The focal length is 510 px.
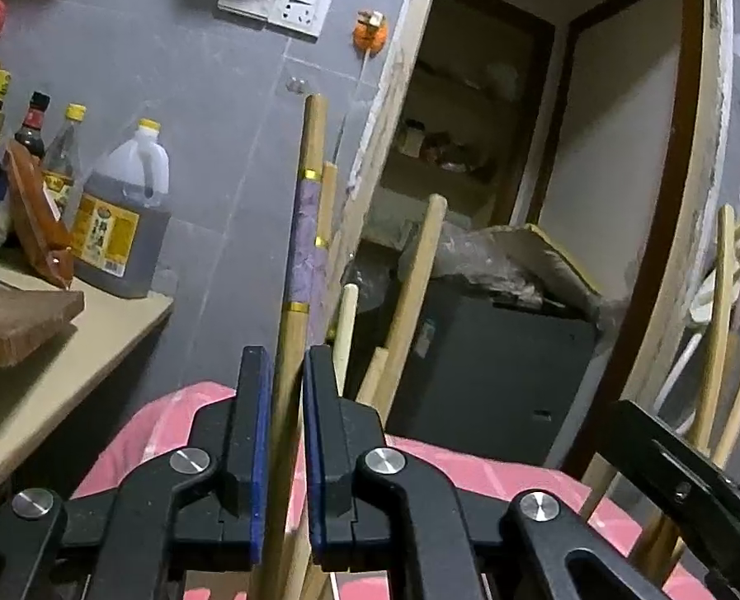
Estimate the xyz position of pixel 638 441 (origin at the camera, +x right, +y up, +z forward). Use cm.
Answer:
(8.1, -4.4, 13.2)

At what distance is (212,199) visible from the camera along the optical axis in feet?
2.433

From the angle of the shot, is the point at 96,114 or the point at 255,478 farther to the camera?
the point at 96,114

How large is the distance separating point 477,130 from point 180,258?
172.9 cm

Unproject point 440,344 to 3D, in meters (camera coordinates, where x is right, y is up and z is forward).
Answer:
(0.177, -0.112, 1.264)

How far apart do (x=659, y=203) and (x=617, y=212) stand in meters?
0.427

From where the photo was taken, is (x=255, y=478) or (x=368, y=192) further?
(x=368, y=192)

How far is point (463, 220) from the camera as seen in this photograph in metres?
2.215

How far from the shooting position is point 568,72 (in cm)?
192.5

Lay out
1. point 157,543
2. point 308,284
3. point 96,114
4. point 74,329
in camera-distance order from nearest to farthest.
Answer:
point 157,543 → point 308,284 → point 74,329 → point 96,114

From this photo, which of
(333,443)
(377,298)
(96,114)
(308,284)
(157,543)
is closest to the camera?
(157,543)

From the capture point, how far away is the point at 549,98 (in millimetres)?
2012

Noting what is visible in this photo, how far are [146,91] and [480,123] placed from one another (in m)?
1.735

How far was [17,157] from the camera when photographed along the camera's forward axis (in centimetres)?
49.6

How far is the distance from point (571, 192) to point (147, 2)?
62.18 inches

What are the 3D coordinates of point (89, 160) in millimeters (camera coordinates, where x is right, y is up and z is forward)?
(-441, 216, 690)

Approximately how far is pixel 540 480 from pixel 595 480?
2.061 ft

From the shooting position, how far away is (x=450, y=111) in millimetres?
2100

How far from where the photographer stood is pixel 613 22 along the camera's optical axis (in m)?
1.592

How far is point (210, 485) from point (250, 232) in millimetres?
716

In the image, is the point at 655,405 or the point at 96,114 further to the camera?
the point at 655,405

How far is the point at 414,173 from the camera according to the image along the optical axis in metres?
2.133

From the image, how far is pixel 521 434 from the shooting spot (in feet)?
4.469
